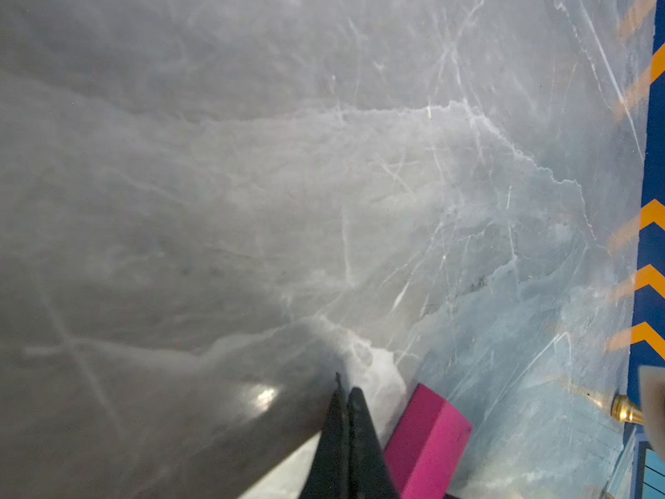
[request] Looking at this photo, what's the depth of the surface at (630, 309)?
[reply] About 316 millimeters.
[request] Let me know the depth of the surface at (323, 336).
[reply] About 94 millimeters.
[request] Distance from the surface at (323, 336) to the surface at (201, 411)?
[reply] About 38 millimeters.
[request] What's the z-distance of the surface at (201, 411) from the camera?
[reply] About 77 millimeters.
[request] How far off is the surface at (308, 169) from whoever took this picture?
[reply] About 84 millimeters.
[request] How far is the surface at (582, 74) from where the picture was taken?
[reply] About 174 millimeters.
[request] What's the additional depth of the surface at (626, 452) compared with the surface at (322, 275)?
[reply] About 310 millimeters.
